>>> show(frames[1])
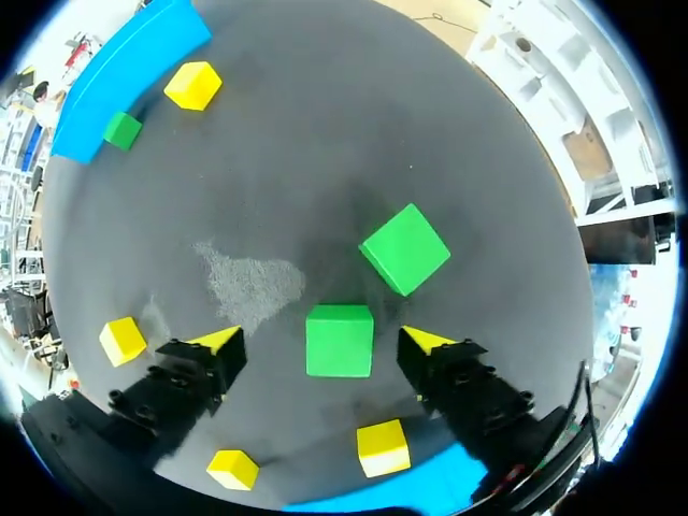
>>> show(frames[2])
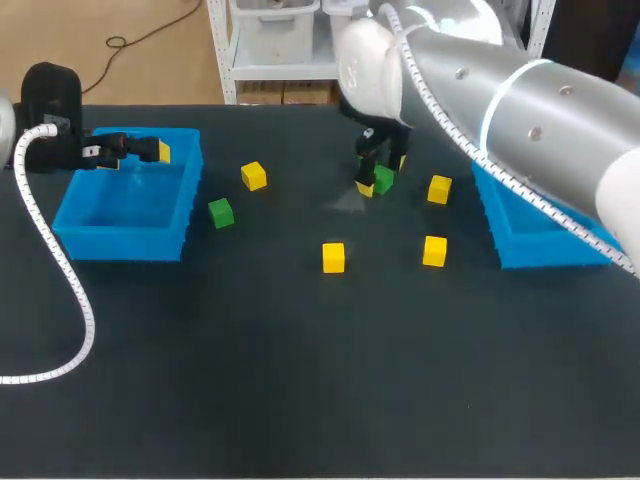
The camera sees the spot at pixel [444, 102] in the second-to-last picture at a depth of 116 millimetres.
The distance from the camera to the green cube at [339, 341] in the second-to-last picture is 90 millimetres.
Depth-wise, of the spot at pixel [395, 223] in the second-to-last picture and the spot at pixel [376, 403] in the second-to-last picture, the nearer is the spot at pixel [395, 223] in the second-to-last picture.
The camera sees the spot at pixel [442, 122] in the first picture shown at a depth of 116 millimetres.
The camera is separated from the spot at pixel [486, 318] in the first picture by 113 millimetres.
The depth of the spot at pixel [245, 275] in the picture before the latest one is 124 millimetres.
